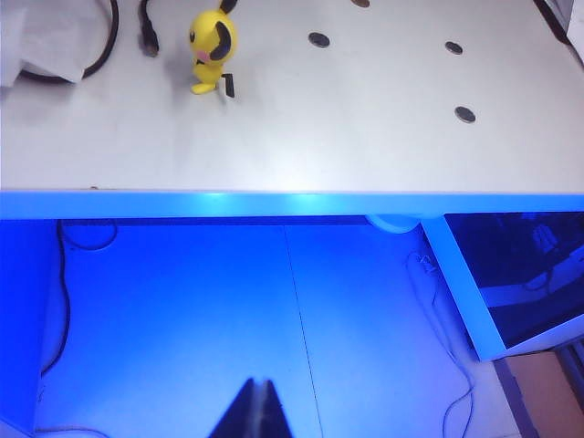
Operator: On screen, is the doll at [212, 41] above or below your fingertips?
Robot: Above.
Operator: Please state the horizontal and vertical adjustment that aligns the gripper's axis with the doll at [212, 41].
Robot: 4.6 cm to the left, then 5.2 cm up.
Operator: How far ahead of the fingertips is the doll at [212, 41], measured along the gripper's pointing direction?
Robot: ~20.8 cm.
